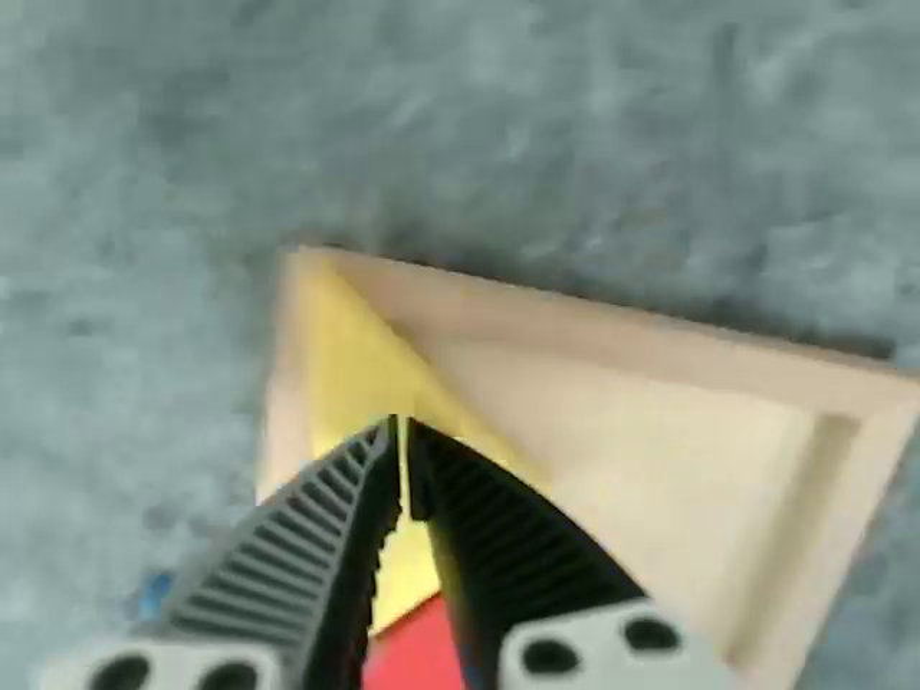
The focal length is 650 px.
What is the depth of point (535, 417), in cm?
14.0
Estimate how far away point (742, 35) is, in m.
0.110
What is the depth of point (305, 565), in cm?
8.8
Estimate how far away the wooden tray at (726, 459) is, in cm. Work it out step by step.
True size ≈ 13.4 cm
Edges: (289, 276), (857, 544)
Apparent size = sqrt((857 - 289)^2 + (544 - 276)^2) = 628 px
Distance from the camera = focal length * true size / apparent size = 650 * 13.4 / 628 = 13.9 cm
